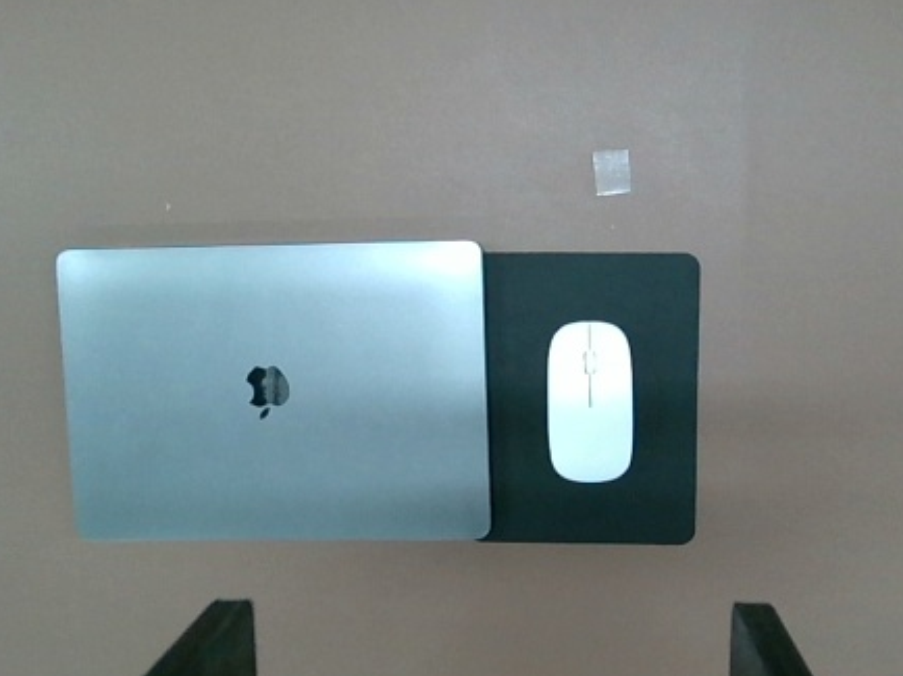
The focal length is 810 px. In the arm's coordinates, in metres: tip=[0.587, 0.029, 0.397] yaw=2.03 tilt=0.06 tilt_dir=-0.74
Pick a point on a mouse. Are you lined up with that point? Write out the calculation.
Mouse: at (591, 417)
Spot straight below the gripper: (563, 342)
Offset right in the image ~ 0.019 m
Offset up in the image ~ -0.052 m
Image right, in the arm's axes = (cos(yaw), sin(yaw)) = (cos(2.03), sin(2.03)) = (-0.443, 0.896)
Image up, in the arm's axes = (-sin(yaw), cos(yaw)) = (-0.896, -0.443)
Move = offset right * image right + offset up * image up = 0.019 * (-0.443, 0.896) + (-0.052) * (-0.896, -0.443) = (0.038, 0.040) m
Target = tip + move = (0.587, 0.029) + (0.038, 0.040) = (0.625, 0.069) m
Distance to move = sqrt(0.038**2 + 0.040**2) = 0.055 m
Lined up (within 0.02 m)? 0.055 >= 0.02, so no
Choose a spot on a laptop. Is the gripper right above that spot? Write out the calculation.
Laptop: at (269, 392)
Spot straight below the gripper: (563, 342)
Offset right in the image ~ -0.206 m
Offset up in the image ~ -0.031 m
Image right, in the arm's axes = (cos(yaw), sin(yaw)) = (cos(2.03), sin(2.03)) = (-0.443, 0.896)
Image up, in the arm's axes = (-sin(yaw), cos(yaw)) = (-0.896, -0.443)
Move = offset right * image right + offset up * image up = -0.206 * (-0.443, 0.896) + (-0.031) * (-0.896, -0.443) = (0.119, -0.171) m
Target = tip + move = (0.587, 0.029) + (0.119, -0.171) = (0.706, -0.142) m
Distance to move = sqrt(0.119**2 + (-0.171)**2) = 0.208 m
Lined up (within 0.02 m)? 0.208 >= 0.02, so no
